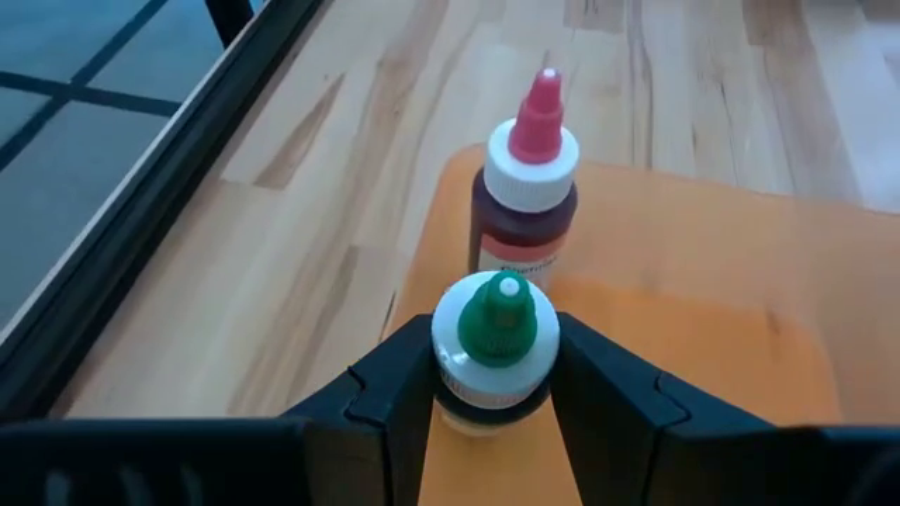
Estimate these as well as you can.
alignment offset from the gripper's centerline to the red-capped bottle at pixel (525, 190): Right by 0.4 inches, then up by 1.1 inches.
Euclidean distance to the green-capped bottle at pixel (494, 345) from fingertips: 0.9 inches.
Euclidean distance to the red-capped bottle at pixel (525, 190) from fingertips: 1.8 inches.
